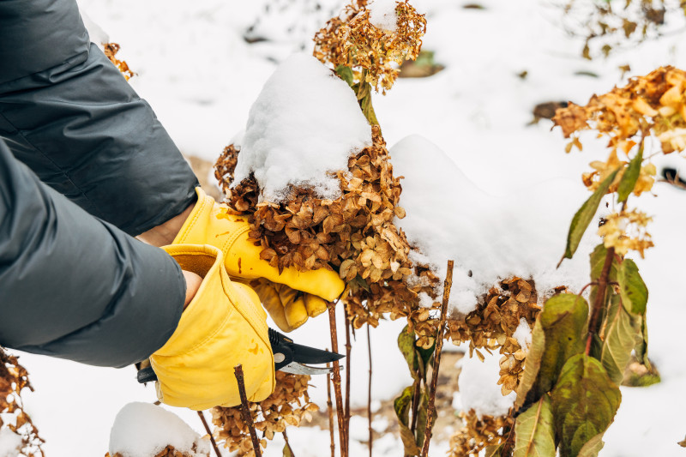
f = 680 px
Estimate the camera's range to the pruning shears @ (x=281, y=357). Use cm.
Looks like 69.4 cm.
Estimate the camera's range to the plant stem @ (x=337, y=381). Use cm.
Looks like 67.5 cm.
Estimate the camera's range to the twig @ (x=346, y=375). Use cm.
Looks like 72.6 cm.
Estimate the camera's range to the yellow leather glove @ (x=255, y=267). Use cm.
Looks like 66.9 cm.
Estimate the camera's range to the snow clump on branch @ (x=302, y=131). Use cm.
Looks like 63.2 cm.
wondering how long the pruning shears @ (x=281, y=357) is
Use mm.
About 214 mm.
